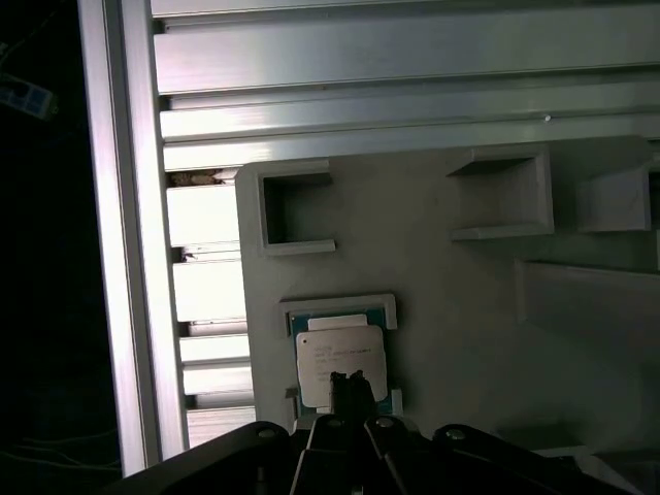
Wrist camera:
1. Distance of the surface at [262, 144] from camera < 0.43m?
Yes
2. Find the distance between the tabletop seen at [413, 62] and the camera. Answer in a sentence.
It's roughly 0.212m from the lens.
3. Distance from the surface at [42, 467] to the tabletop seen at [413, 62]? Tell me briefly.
~1.340m
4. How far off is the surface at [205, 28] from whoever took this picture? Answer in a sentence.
It's about 0.212m away.
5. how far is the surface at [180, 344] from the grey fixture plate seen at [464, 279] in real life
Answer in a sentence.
That's roughly 0.154m.
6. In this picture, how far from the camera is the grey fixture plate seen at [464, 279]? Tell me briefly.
Estimated at 0.212m.
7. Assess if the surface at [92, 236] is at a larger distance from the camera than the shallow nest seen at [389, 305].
Yes
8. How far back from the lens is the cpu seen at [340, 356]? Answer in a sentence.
The cpu seen at [340, 356] sits about 0.198m away.
